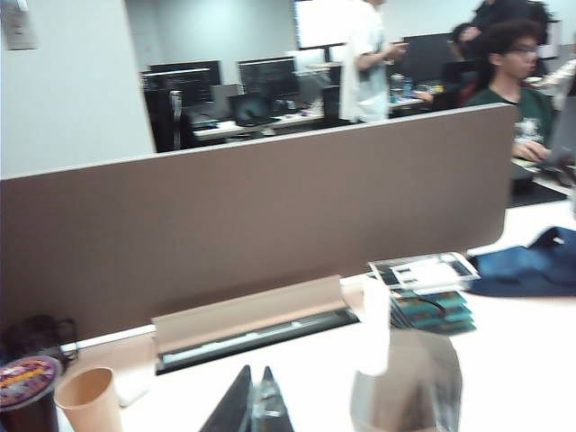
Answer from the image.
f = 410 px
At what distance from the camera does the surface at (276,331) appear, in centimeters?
about 77.2 cm
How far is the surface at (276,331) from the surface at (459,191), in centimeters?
about 48.7 cm
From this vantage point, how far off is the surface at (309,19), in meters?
about 3.882 m
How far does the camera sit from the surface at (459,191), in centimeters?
about 88.3 cm
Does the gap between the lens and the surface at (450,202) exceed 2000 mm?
no
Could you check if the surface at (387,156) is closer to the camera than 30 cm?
no
